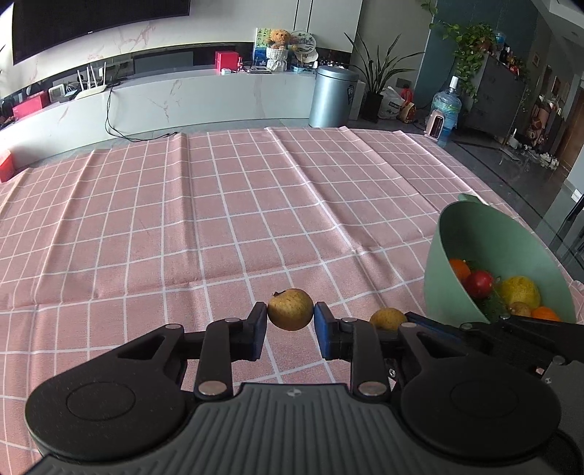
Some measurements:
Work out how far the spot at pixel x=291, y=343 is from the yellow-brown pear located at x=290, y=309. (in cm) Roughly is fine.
Straight line: 8 cm.

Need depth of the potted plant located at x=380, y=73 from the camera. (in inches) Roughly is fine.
About 66 in.

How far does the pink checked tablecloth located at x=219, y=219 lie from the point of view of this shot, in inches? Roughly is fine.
I'd say 12 in.

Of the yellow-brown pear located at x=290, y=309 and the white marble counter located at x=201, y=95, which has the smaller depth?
The yellow-brown pear is nearer.

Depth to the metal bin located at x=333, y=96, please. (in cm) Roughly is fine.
It's 142 cm away.

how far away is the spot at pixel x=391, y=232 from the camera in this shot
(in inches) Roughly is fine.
About 13 in from the camera.

